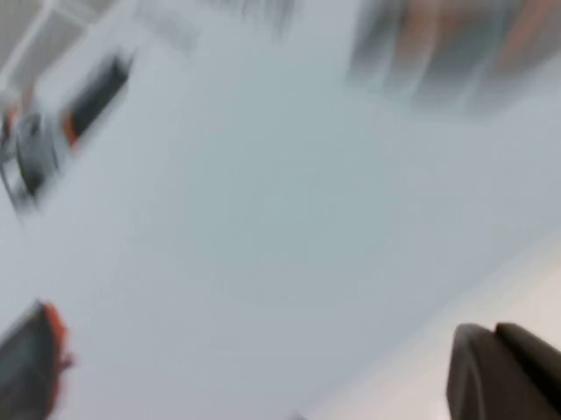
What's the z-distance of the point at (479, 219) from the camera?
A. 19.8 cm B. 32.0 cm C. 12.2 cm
A
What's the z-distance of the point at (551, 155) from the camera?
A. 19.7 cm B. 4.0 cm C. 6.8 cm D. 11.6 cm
A
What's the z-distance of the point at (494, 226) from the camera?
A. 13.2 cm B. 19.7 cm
B
